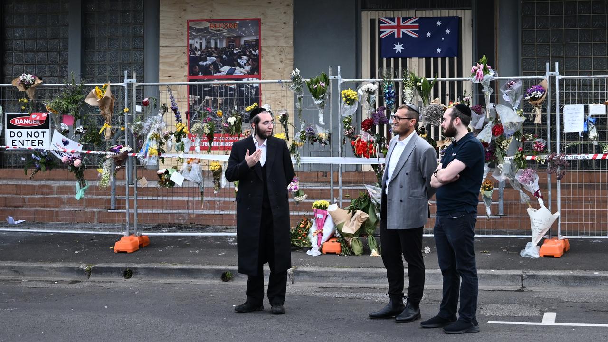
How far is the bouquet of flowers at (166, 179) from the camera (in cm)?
935.9
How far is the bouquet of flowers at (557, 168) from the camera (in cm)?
864.1
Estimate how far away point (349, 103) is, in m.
9.086
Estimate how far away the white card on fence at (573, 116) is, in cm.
864.1
